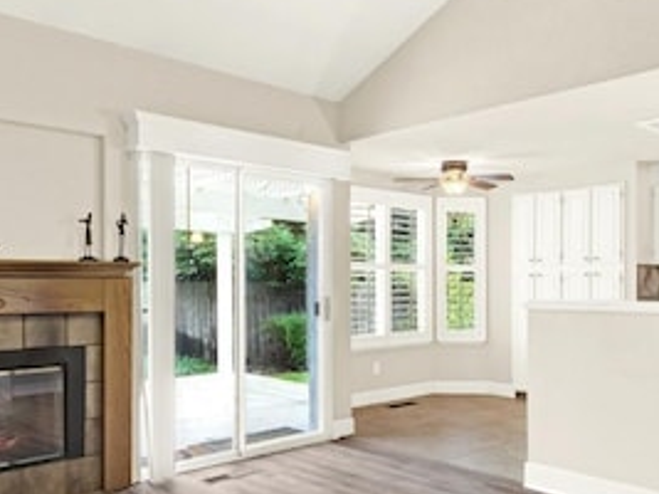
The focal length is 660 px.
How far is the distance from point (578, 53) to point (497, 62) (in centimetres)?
65

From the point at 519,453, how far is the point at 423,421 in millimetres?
1451

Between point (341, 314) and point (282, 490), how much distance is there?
1847 mm

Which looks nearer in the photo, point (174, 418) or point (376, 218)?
point (174, 418)

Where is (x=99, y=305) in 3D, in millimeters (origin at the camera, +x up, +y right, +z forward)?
(-393, -1460, 4452)

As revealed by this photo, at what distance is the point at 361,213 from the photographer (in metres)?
7.62

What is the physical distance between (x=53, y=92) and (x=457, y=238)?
16.8 feet

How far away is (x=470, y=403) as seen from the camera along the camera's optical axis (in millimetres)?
7355

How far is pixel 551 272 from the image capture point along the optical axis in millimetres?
7436

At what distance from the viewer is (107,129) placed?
4645mm

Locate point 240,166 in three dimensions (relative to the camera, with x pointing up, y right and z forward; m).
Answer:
(0.60, -0.65, 5.26)

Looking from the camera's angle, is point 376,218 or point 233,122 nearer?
point 233,122

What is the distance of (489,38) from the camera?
4.62 meters

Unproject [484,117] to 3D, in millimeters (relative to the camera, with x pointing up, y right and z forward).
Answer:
(942, 1171, 4891)

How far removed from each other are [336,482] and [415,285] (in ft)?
12.7

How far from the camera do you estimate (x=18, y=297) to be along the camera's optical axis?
13.6 feet

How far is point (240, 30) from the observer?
491cm

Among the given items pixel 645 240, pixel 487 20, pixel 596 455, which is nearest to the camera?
pixel 596 455

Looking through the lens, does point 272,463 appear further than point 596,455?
Yes

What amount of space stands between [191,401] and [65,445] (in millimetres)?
945

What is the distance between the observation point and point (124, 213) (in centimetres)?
469

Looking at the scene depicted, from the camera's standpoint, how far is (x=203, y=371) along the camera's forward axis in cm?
503

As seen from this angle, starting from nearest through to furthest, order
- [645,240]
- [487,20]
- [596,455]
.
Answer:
[596,455] → [487,20] → [645,240]
